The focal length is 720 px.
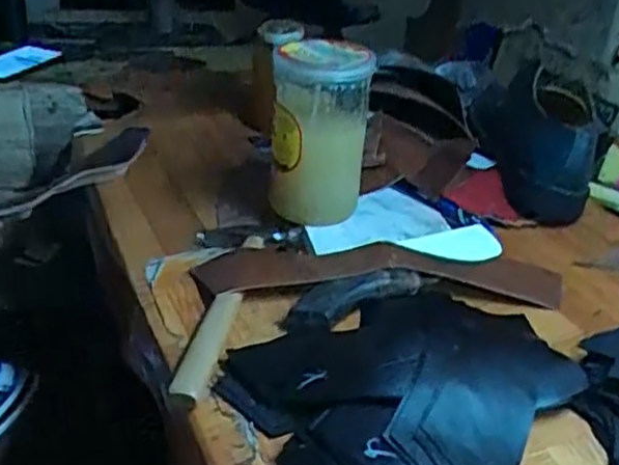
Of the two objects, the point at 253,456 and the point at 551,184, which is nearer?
the point at 253,456

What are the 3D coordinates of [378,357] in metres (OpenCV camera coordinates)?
(0.051, 0.092, 0.531)

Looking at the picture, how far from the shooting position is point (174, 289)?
0.64 m

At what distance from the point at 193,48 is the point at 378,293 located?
0.97 meters

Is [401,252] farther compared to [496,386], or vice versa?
[401,252]

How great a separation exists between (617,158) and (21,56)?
1.00m

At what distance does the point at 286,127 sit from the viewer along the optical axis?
0.70 m

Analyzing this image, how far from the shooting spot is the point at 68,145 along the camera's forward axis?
104.4cm

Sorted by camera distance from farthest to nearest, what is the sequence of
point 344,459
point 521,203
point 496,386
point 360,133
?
point 521,203 → point 360,133 → point 496,386 → point 344,459

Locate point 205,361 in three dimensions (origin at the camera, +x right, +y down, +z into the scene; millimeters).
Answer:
(-79, 99, 549)

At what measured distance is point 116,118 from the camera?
1078 mm

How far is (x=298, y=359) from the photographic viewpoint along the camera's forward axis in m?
0.55

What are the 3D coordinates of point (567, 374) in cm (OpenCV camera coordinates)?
(20.3, 11.1, 56.4)

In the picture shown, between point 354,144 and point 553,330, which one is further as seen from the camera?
point 354,144

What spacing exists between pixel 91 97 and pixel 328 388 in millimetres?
792

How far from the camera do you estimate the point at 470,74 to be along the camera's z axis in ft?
3.75

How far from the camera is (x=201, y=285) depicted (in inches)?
27.22

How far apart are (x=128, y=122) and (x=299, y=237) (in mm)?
439

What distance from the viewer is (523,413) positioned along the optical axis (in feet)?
1.72

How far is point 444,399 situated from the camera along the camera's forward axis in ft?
1.65

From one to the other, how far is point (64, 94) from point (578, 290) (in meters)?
0.84

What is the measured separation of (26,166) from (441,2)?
2.687 ft

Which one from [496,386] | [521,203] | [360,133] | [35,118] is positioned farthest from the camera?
[35,118]
